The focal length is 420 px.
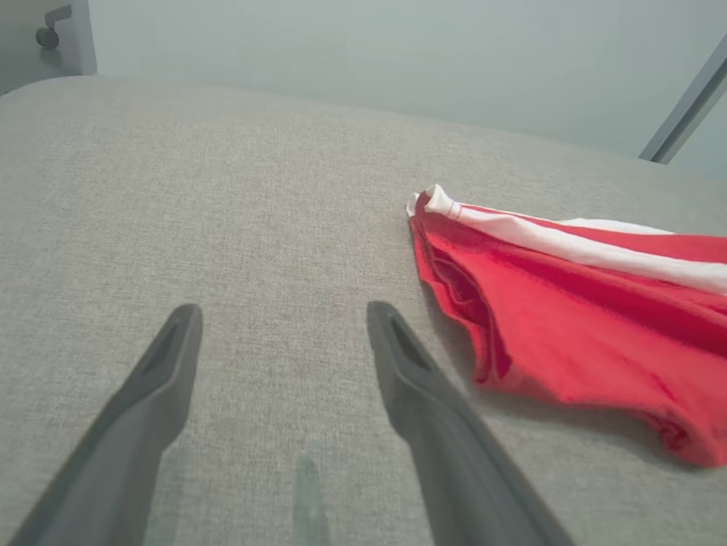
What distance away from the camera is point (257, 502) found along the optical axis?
144 mm

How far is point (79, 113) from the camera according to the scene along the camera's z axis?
0.941 feet

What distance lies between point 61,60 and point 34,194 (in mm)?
1612

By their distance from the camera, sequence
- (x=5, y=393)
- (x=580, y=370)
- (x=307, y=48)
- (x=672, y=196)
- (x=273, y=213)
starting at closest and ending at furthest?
1. (x=5, y=393)
2. (x=580, y=370)
3. (x=273, y=213)
4. (x=672, y=196)
5. (x=307, y=48)

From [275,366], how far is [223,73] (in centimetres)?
57.9

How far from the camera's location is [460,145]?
14.90 inches

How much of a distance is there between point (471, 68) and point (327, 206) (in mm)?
508

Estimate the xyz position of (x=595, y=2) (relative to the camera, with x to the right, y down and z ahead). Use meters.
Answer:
(0.317, -0.372, 0.607)

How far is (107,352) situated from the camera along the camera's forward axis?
0.531 feet

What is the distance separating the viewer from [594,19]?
2.048 feet

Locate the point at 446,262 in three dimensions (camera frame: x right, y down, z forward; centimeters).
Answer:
(4.3, -0.6, 23.5)

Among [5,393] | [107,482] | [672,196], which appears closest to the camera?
[107,482]

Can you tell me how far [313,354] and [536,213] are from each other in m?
0.200

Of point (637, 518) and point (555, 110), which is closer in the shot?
point (637, 518)

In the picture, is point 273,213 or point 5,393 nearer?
point 5,393

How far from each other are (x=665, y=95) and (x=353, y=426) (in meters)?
0.806

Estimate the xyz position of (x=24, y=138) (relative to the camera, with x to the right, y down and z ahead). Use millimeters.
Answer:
(-236, -94, 252)

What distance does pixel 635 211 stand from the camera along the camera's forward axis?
1.144 ft

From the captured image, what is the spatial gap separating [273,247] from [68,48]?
176.8 centimetres

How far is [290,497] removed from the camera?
148 mm

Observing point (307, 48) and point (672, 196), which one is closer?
point (672, 196)

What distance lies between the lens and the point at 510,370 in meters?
0.177

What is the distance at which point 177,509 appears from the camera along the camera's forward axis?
0.446 ft
